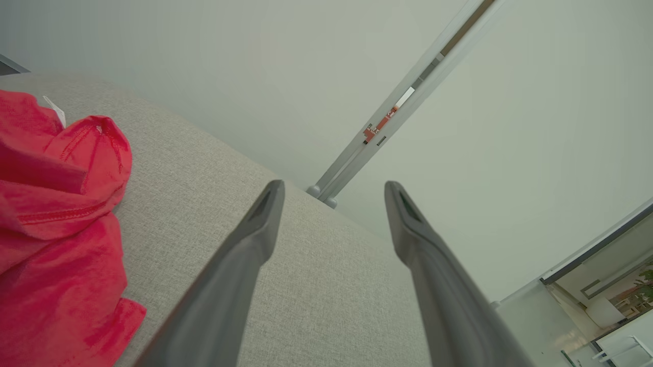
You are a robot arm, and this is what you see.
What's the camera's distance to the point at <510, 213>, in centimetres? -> about 86.2 centimetres
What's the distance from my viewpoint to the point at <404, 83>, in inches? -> about 26.3 inches
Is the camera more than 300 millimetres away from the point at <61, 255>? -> no
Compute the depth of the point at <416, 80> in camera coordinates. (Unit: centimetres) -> about 66.8 centimetres
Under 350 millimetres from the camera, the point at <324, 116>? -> no
